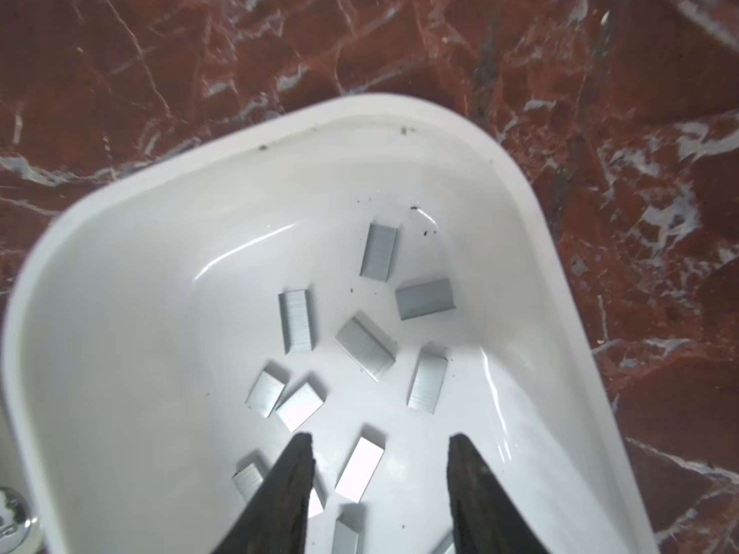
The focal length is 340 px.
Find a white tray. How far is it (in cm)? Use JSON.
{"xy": [143, 323], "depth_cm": 13.8}
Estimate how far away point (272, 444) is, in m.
0.159
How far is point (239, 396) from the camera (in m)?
0.160
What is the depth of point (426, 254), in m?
0.157
